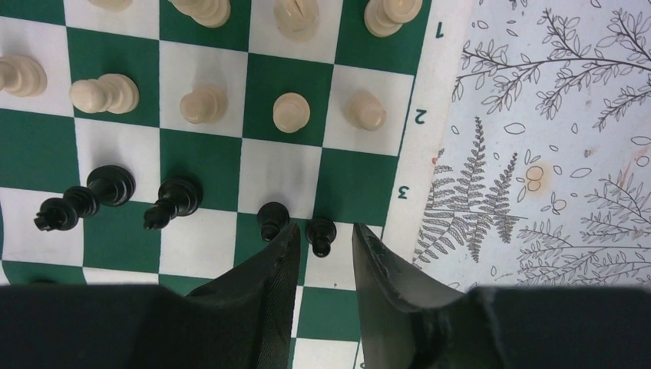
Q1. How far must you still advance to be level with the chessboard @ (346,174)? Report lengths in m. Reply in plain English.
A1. The axial distance from the jaws to the chessboard is 0.026 m.

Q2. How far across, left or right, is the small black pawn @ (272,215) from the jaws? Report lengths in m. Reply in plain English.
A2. Centering the tool tip on the small black pawn @ (272,215) calls for a sideways translation of 0.026 m to the left.

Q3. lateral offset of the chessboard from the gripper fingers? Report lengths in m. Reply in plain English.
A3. To line the gripper up with the chessboard, it needs to move 0.009 m to the right.

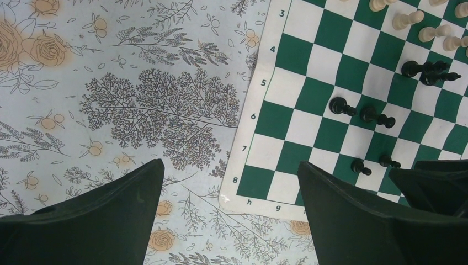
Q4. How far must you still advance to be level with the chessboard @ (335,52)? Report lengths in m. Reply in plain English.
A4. The axial distance from the jaws to the chessboard is 0.156 m.

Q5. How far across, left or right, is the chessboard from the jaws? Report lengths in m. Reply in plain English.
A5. Centering the tool tip on the chessboard calls for a sideways translation of 0.114 m to the right.

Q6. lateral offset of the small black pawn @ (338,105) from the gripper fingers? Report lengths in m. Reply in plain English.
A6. To line the gripper up with the small black pawn @ (338,105), it needs to move 0.118 m to the right.

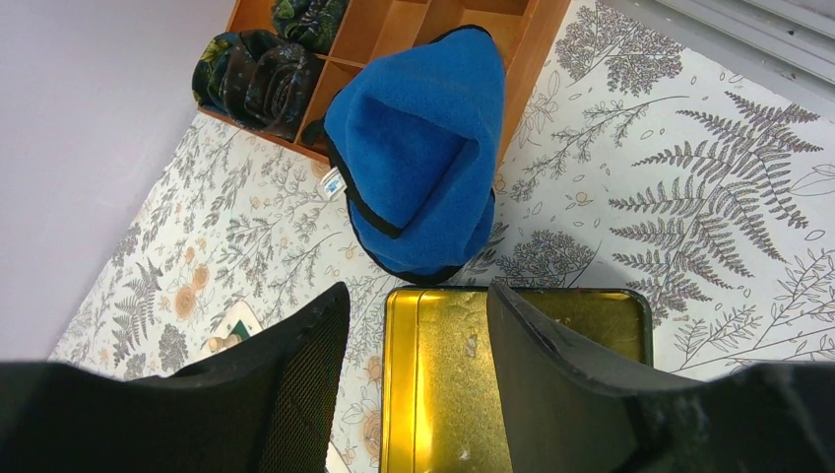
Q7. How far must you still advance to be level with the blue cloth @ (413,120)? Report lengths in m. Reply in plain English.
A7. The axial distance from the jaws to the blue cloth is 0.150 m.

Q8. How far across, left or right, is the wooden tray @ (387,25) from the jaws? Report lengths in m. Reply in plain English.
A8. Centering the tool tip on the wooden tray @ (387,25) calls for a sideways translation of 0.032 m to the left.

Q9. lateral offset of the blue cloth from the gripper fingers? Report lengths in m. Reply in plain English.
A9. To line the gripper up with the blue cloth, it needs to move 0.005 m to the left.

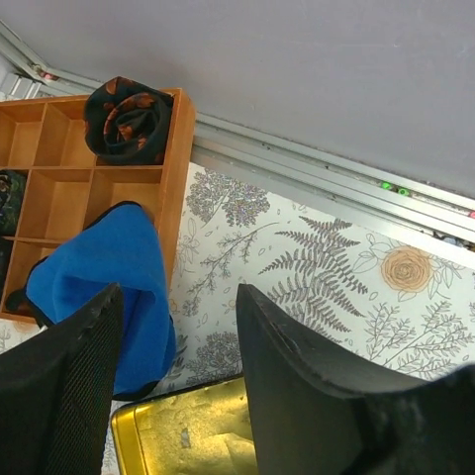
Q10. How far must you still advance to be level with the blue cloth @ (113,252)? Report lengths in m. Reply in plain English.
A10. The axial distance from the jaws to the blue cloth is 0.144 m.

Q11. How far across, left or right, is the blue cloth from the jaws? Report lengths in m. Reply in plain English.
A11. Centering the tool tip on the blue cloth calls for a sideways translation of 0.058 m to the left.

